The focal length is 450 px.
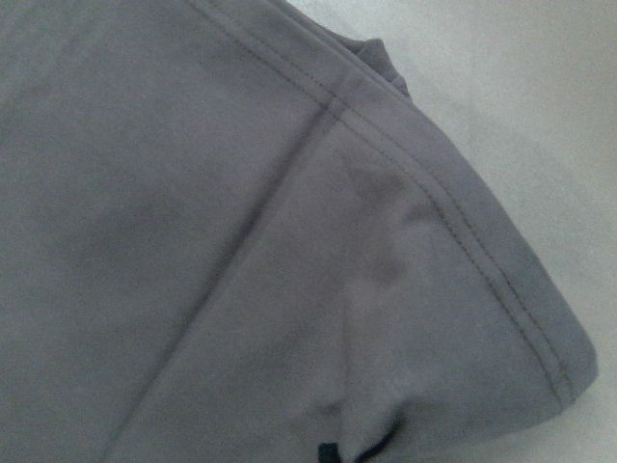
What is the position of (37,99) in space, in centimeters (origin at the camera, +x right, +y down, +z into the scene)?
(-11.6, -5.5, 18.9)

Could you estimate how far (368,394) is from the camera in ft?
0.468

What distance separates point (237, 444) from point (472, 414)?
0.083 m

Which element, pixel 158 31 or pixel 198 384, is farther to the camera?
pixel 158 31

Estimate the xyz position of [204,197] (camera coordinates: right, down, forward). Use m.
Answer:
(-0.040, -0.012, 0.169)

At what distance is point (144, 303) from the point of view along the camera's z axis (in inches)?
6.75

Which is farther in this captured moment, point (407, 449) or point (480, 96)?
point (480, 96)

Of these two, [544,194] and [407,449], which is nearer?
[407,449]

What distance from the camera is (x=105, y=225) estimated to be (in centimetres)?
17.7

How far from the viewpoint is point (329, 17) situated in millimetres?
186

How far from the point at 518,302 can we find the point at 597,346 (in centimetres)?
4.8

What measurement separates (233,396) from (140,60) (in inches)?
5.46

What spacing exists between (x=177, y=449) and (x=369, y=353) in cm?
8.1

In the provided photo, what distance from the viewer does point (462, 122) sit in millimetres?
178

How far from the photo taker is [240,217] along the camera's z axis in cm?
16.6

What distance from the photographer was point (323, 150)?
0.531 feet

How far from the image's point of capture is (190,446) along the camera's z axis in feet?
0.535

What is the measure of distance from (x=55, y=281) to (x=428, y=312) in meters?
0.146

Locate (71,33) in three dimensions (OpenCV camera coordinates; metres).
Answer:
(-0.101, -0.084, 0.189)

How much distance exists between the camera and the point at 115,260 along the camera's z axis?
0.578 ft

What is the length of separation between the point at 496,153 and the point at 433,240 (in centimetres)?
5.5
